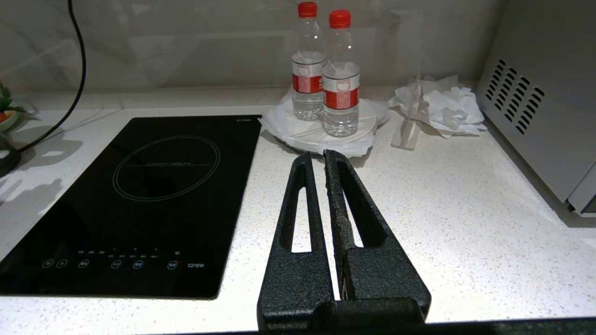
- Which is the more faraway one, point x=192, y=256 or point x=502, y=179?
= point x=502, y=179
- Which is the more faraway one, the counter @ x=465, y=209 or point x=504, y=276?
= counter @ x=465, y=209
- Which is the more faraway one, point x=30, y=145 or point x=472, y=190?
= point x=30, y=145
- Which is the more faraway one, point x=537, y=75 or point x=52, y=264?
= point x=537, y=75
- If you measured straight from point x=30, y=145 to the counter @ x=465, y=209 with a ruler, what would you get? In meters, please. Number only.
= 0.842
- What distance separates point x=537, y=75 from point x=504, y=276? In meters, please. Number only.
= 0.320
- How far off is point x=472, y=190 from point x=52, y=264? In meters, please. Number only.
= 0.620
